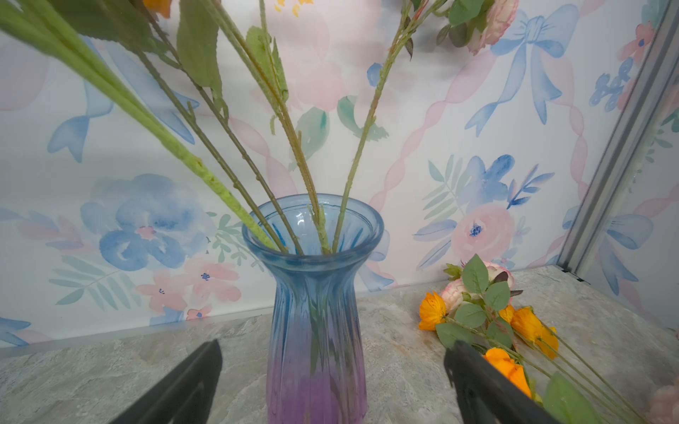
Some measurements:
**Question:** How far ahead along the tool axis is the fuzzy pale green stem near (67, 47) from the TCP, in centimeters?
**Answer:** 4.7 centimeters forward.

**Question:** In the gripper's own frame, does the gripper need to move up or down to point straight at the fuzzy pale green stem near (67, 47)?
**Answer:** You'd move up.

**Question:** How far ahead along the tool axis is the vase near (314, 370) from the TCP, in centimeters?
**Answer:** 6.6 centimeters forward.

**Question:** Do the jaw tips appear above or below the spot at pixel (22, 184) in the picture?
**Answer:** The jaw tips appear below the spot at pixel (22, 184) in the picture.

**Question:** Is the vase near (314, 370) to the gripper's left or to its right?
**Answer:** Should be left.

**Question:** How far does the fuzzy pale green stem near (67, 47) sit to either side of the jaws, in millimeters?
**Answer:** It comes to 99 millimeters to the left.

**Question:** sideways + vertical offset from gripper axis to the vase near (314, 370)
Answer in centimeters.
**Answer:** The gripper should go 1.5 centimeters to the left and 11.3 centimeters down.

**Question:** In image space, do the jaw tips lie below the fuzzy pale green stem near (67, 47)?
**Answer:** Yes.

